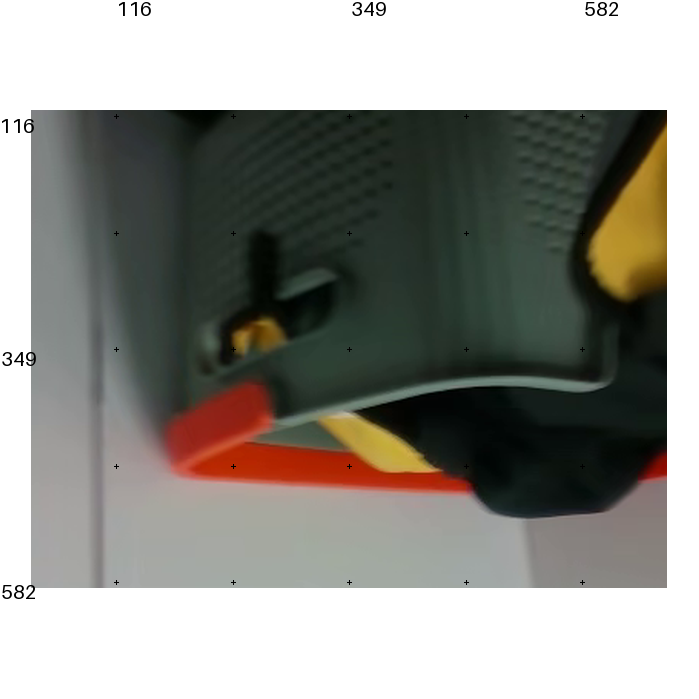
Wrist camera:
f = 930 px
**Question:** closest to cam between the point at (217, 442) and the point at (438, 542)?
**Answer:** I'd say the point at (217, 442).

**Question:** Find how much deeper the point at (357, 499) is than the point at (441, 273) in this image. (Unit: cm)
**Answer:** 26.3 cm behind.

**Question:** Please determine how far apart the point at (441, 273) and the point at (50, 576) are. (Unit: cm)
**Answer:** 25.4 cm

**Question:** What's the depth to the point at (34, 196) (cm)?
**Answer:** 51.5 cm, roughly.

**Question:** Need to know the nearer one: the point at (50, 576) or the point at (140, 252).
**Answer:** The nearer one is the point at (50, 576).

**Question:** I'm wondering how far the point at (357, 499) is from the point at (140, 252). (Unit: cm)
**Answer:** They're about 22.0 cm apart.

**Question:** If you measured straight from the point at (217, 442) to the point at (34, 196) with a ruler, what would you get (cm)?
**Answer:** Approximately 17.7 cm.

